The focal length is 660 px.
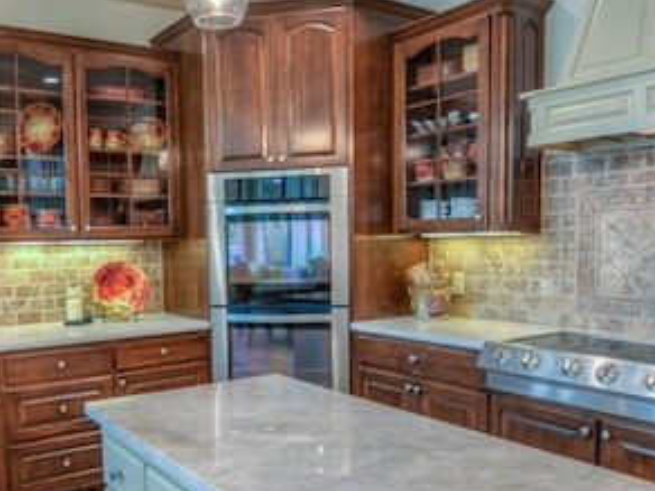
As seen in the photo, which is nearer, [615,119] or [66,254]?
[615,119]

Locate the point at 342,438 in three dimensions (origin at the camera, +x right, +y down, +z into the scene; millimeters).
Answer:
(29, 486, 1639)

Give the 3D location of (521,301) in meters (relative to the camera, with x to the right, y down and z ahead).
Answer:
(1.00, 0.31, 3.67)

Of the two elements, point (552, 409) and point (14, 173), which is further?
point (14, 173)

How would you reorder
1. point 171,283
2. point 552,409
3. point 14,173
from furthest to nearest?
point 171,283
point 14,173
point 552,409

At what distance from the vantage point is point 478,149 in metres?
3.48

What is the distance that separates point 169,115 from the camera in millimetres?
3984

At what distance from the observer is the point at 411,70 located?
12.5 ft

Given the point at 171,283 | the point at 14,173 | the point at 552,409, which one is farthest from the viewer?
the point at 171,283

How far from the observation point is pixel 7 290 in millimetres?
3601

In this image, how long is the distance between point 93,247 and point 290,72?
1.59 m

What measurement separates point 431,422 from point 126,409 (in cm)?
87

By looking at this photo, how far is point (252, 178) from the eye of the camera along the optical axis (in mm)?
3662

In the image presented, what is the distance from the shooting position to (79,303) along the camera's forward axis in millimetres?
3662

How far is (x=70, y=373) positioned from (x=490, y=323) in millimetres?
2242

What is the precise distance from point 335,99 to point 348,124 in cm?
15

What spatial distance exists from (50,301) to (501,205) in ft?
8.47

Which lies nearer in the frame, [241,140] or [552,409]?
[552,409]

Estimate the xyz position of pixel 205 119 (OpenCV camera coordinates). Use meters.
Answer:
(-0.71, -0.70, 3.73)

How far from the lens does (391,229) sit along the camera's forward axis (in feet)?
12.6

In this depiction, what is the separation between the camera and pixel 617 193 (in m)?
3.30

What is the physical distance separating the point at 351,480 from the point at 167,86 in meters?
3.19

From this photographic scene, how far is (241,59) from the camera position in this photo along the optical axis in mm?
3679
